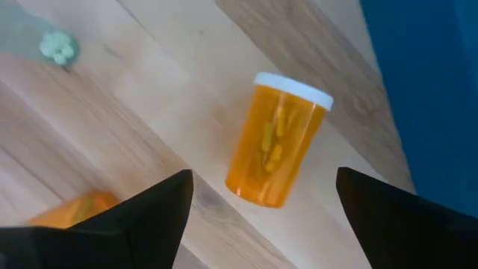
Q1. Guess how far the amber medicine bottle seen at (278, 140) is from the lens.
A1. 12.7 centimeters

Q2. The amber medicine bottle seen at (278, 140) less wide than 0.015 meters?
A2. No

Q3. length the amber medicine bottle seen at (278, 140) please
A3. 6.9 centimeters

